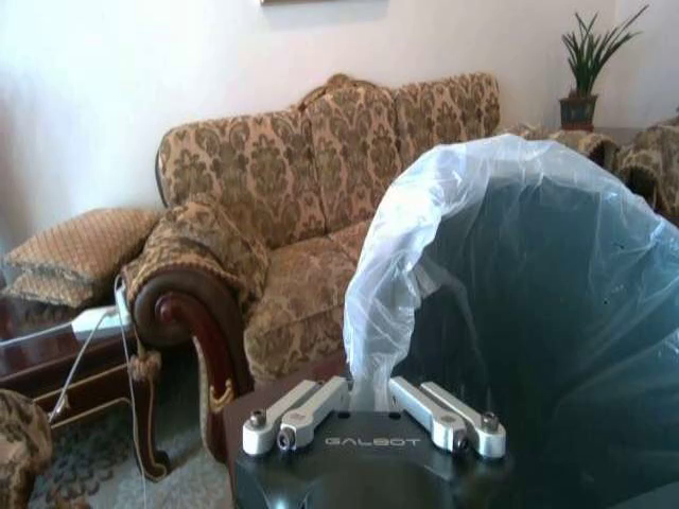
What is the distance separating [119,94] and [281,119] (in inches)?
32.13

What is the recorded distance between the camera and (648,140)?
1646 mm

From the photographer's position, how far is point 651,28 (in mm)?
2769

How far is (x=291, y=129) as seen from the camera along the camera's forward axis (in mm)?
1825

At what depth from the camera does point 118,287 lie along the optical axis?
1.263 m

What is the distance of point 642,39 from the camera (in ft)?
9.315

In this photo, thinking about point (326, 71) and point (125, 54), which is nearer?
point (125, 54)

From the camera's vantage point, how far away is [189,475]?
53.72 inches

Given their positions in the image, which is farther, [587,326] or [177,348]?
[177,348]

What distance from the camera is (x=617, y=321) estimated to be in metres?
0.277

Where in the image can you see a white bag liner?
(446,244)

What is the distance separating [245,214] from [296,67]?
0.785 metres

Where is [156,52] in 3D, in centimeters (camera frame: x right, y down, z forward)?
(-95.5, -78.4, 177.2)

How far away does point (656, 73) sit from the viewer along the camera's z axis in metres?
2.825

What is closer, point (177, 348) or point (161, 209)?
point (177, 348)

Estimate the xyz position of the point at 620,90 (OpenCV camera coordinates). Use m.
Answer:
(2.472, -1.102, 3.058)

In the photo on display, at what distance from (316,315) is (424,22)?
179.0 cm

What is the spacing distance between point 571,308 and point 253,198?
161.0 cm
